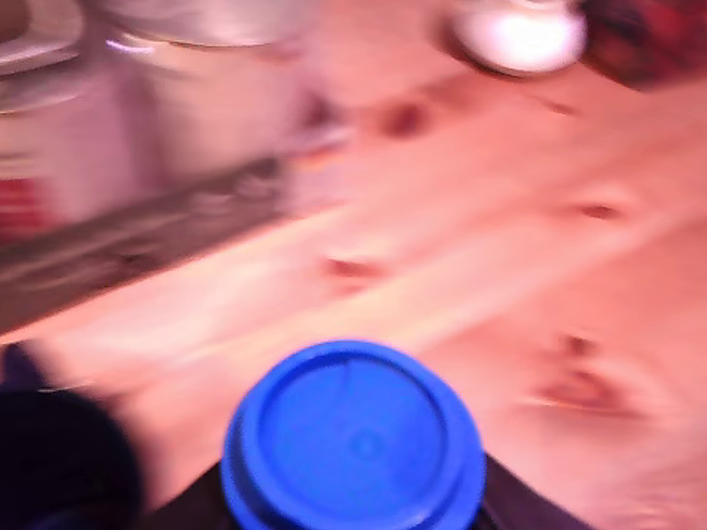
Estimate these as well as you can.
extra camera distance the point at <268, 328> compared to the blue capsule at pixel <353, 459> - 25.9 cm
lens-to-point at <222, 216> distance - 35.6 cm
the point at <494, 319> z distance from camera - 35.8 cm
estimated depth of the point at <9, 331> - 32.8 cm
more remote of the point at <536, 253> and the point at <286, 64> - The point at <536, 253>
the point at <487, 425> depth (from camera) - 31.6 cm
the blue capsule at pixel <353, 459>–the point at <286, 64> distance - 27.2 cm
